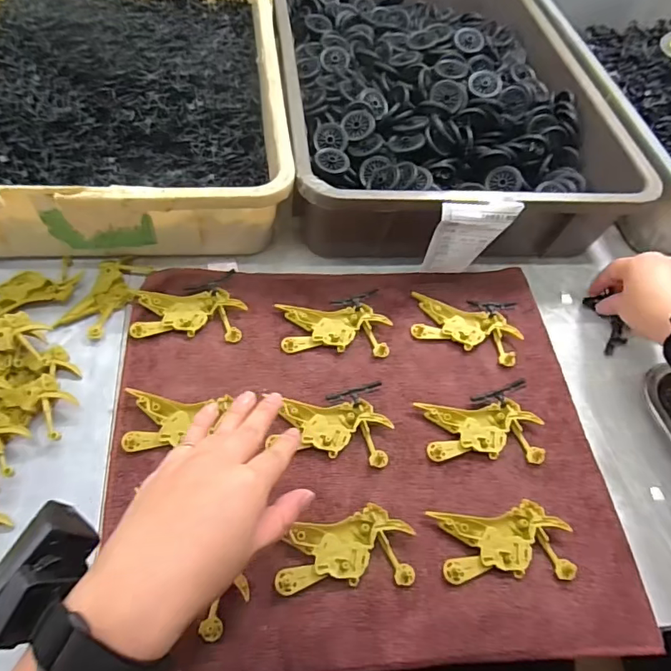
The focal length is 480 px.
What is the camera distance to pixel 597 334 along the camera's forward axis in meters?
0.509

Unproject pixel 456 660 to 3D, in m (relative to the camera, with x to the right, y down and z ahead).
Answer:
(0.079, 0.217, 0.331)

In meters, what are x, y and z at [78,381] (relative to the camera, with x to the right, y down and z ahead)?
(-0.220, 0.040, 0.391)

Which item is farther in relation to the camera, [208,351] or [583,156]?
[583,156]

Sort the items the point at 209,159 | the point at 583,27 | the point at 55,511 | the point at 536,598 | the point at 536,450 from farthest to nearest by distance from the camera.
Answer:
1. the point at 583,27
2. the point at 209,159
3. the point at 536,450
4. the point at 536,598
5. the point at 55,511

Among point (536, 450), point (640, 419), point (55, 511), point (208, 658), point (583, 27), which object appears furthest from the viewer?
point (583, 27)

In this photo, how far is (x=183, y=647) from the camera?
0.986 ft

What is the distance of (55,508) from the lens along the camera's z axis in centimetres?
24.9

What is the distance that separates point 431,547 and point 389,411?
0.359 ft

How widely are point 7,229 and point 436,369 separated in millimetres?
406

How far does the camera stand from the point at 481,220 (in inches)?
17.69

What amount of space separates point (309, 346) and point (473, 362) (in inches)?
6.03

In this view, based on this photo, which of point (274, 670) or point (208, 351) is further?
point (208, 351)

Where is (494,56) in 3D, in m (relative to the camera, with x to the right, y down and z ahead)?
(0.195, -0.348, 0.613)

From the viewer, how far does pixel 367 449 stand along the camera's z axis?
0.397m

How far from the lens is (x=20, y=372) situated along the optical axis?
38.4 centimetres

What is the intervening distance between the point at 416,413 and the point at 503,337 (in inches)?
4.87

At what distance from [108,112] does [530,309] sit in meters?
0.496

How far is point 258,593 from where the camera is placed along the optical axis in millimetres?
329

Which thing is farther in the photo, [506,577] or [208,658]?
[506,577]

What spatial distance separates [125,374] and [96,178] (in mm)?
219

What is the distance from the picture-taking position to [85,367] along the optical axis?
400 mm

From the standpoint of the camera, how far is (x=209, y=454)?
0.913 feet
